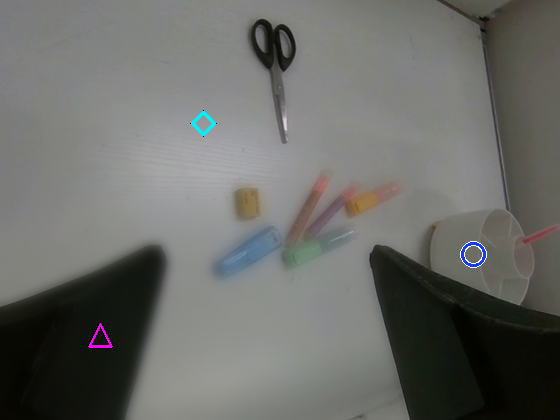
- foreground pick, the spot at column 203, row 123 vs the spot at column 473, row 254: the spot at column 203, row 123
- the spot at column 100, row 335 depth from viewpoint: 3.8 inches
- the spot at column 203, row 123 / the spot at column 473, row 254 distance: 15.6 inches
